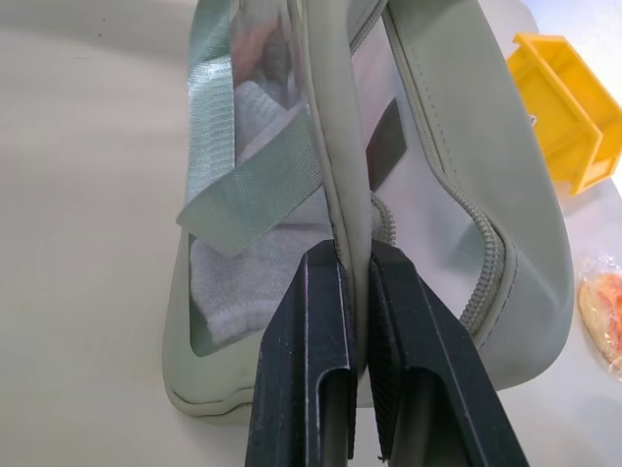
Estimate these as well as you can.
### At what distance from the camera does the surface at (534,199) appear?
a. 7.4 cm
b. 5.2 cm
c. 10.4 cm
c

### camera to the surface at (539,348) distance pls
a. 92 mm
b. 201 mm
a

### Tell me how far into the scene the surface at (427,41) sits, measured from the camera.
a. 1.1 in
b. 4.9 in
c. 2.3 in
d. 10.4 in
b

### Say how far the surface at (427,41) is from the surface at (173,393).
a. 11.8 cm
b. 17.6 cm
b

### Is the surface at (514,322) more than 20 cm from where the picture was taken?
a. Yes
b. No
b

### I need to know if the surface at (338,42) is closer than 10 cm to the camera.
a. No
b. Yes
b

